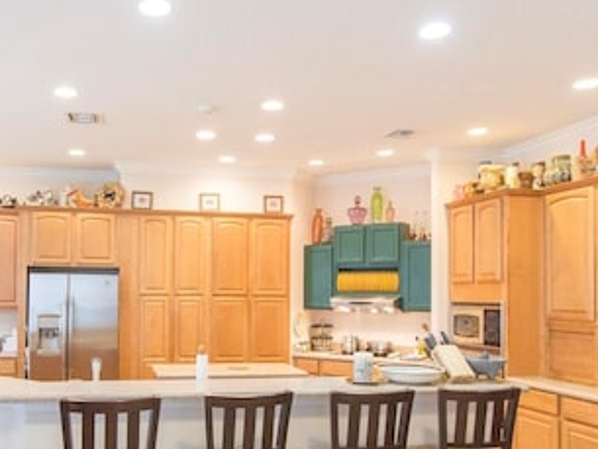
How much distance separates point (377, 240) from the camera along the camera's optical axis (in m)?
6.85

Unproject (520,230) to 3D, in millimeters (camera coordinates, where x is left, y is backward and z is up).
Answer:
(-1837, -5564, -79)

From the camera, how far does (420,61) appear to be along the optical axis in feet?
13.0

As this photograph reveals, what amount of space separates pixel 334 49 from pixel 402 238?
343 centimetres

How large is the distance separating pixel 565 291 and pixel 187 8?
12.7 feet

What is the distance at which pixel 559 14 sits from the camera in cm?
346

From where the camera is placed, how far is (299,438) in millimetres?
3227

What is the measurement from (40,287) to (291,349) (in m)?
2.83

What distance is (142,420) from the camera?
2.93m

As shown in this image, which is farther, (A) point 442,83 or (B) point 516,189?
(B) point 516,189

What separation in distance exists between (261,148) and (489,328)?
267 cm

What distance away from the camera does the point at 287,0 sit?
10.1 feet

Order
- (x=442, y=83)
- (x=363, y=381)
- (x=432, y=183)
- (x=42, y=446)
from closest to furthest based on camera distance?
1. (x=42, y=446)
2. (x=363, y=381)
3. (x=442, y=83)
4. (x=432, y=183)

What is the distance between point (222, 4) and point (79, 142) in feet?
9.96

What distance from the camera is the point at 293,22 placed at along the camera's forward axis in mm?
3329

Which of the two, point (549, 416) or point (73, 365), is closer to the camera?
point (549, 416)

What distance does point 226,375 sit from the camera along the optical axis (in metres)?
4.85

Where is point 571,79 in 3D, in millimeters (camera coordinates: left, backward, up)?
(-1750, -4473, 932)

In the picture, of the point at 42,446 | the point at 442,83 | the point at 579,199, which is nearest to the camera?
the point at 42,446

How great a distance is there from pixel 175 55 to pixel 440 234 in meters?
3.67

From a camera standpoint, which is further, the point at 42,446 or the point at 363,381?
the point at 363,381

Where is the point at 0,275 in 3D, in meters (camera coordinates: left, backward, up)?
(3.19, -6.00, -0.53)

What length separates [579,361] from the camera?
17.3 feet
